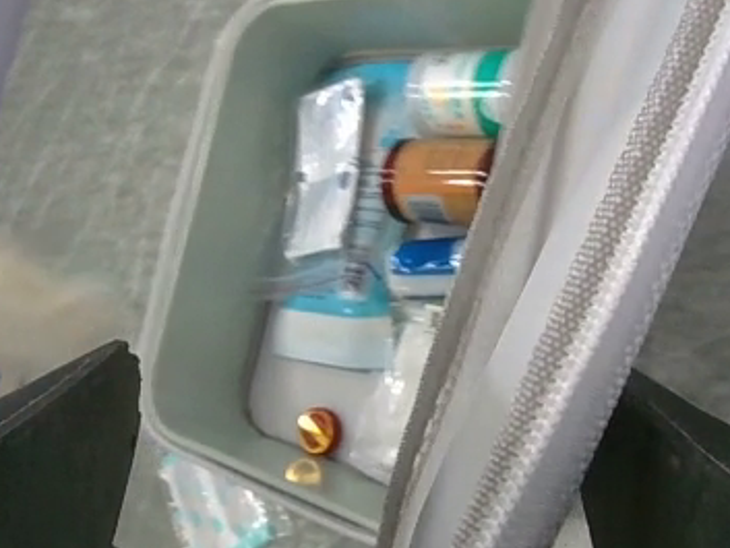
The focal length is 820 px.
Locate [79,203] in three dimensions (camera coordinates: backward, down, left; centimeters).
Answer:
(-67.5, -5.8, 23.6)

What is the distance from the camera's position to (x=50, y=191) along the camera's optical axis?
70.7 cm

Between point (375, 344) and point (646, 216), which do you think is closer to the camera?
point (646, 216)

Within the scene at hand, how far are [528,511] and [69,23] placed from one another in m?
0.76

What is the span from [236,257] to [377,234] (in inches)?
3.81

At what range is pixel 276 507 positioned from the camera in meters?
0.48

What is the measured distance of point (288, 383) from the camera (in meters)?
0.48

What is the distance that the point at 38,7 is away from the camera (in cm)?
79.0

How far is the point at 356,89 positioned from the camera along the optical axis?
45.7 cm

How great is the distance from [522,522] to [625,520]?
2.7 cm

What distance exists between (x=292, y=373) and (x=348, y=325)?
0.198ft

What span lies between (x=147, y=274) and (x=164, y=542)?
19.0 centimetres

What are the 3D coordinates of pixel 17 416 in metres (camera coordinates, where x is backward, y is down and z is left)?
(-0.105, 0.018, 0.044)

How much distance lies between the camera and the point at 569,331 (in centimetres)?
9.5

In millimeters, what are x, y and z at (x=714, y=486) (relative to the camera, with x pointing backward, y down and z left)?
(-83, 22, -36)

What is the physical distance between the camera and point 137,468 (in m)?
0.57

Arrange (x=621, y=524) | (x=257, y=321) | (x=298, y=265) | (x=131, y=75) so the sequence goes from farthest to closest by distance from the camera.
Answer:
(x=131, y=75) > (x=257, y=321) > (x=298, y=265) > (x=621, y=524)

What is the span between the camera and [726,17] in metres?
0.09

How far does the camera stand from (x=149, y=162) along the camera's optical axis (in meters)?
0.62

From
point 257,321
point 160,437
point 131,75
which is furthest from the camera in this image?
point 131,75

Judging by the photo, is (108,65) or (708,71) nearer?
(708,71)

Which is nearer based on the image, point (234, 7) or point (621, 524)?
point (621, 524)

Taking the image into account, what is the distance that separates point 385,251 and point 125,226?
27.9 centimetres
